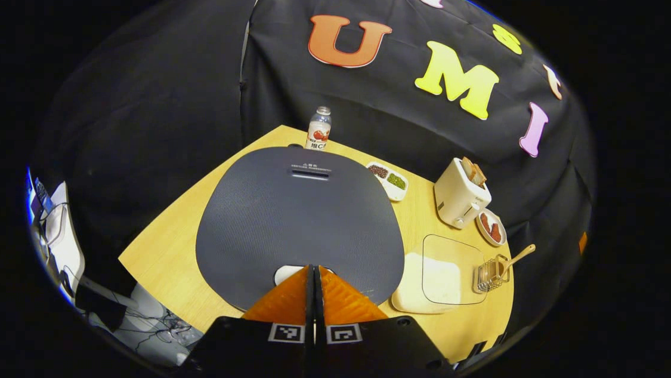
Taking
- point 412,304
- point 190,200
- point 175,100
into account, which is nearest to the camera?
point 412,304

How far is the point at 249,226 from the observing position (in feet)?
0.509

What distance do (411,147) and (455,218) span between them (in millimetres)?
375

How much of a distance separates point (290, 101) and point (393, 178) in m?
0.527

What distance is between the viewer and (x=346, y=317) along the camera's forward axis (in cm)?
7.2

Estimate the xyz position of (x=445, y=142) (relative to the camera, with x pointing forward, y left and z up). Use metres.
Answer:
(0.658, -0.447, 0.214)

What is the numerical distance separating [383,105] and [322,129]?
1.032ft

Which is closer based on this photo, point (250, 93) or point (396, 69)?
point (396, 69)

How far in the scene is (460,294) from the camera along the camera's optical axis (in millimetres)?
299

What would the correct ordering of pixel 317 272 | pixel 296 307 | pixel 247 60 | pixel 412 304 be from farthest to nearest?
pixel 247 60, pixel 412 304, pixel 317 272, pixel 296 307

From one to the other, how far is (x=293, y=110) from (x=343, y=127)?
0.225 meters

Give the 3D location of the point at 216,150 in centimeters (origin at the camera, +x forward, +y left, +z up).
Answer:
(76.3, 56.0, 21.3)

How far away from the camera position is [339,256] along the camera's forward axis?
0.510 ft

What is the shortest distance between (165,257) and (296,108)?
0.724 metres

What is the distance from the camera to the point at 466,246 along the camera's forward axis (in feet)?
1.411

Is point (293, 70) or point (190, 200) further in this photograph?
point (293, 70)

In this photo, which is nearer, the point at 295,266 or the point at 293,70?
the point at 295,266

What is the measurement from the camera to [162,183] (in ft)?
1.868

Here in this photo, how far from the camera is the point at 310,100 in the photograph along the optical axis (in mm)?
672

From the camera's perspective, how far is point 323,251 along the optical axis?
0.512ft

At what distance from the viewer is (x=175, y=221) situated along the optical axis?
0.292 metres

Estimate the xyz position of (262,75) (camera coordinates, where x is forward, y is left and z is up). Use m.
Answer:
(0.640, 0.302, 0.563)

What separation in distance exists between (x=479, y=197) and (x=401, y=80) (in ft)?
1.700
